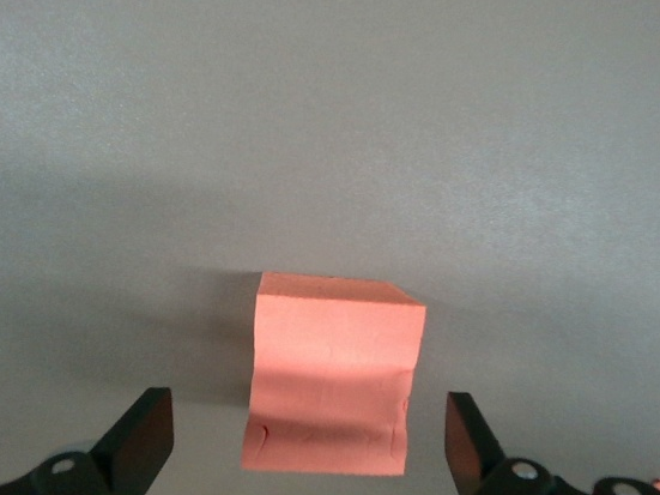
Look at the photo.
The depth at the orange block near (334, 373) is 16 centimeters.
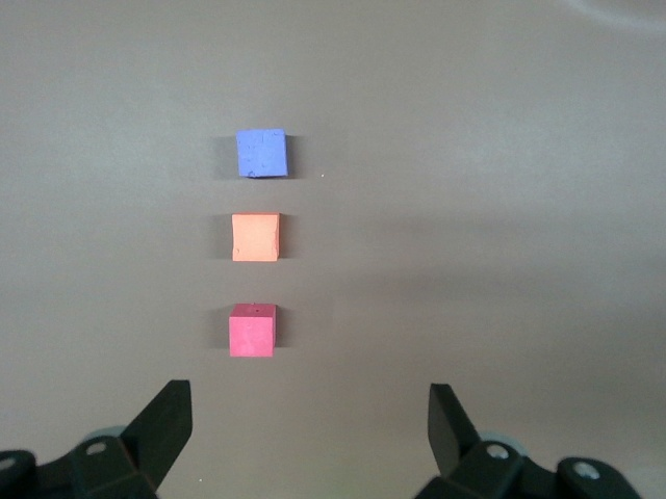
The depth at the orange block near (256, 238) is 54 centimeters.
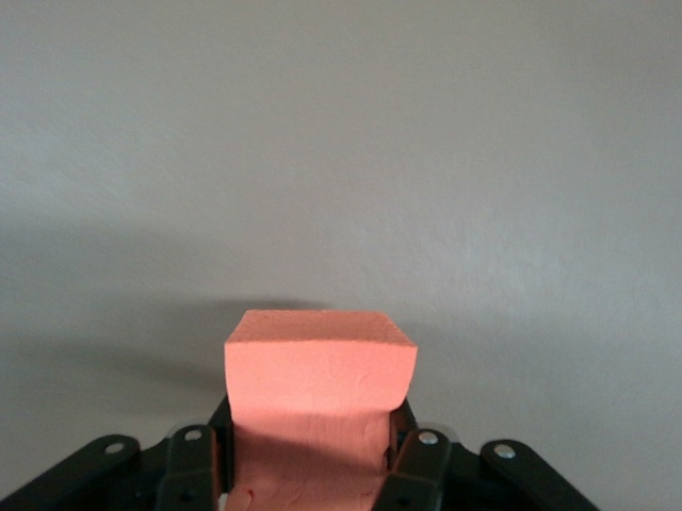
The depth at pixel (535, 298) is 25 centimeters.
